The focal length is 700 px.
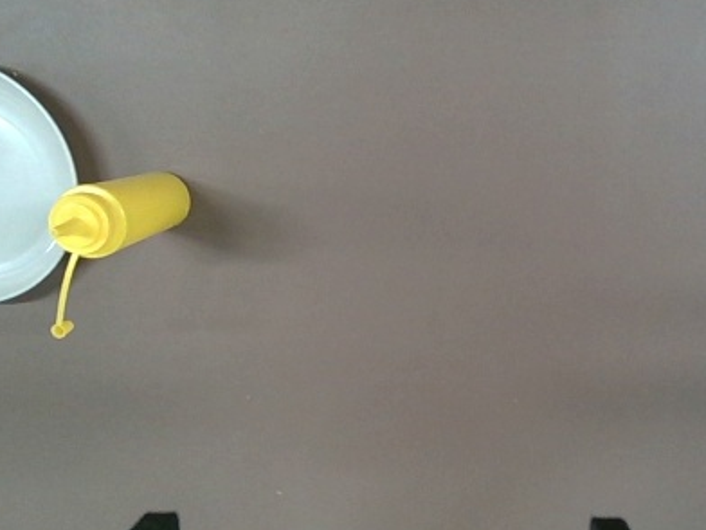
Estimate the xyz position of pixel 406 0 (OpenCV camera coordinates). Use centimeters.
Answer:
(4.2, -20.6, 54.6)

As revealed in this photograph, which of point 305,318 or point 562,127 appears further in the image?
point 305,318

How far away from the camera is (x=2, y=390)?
656 millimetres

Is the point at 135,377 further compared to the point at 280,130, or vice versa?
the point at 135,377

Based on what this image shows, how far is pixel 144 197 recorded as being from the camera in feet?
1.636

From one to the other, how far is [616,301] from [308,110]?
303 mm

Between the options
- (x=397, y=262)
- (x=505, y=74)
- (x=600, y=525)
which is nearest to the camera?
(x=600, y=525)

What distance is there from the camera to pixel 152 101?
58.6 centimetres

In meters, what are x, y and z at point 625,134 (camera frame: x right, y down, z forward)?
(0.222, -0.106, 0.547)

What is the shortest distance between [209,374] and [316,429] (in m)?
0.106

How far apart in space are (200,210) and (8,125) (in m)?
0.166

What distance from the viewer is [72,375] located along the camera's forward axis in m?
0.645

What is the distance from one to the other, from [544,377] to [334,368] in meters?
0.185

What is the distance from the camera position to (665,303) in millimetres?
571

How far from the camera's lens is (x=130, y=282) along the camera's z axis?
620 millimetres

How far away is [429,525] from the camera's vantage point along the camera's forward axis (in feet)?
2.096

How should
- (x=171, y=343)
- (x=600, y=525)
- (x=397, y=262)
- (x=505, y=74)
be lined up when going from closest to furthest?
1. (x=600, y=525)
2. (x=505, y=74)
3. (x=397, y=262)
4. (x=171, y=343)

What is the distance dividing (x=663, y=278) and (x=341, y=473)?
0.334 meters

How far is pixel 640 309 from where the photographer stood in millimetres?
574

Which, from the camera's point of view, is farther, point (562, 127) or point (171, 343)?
point (171, 343)

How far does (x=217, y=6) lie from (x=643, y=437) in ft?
1.682

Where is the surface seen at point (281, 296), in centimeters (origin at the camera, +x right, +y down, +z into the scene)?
(-5.9, 2.7, 60.7)

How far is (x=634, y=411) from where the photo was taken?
594 millimetres
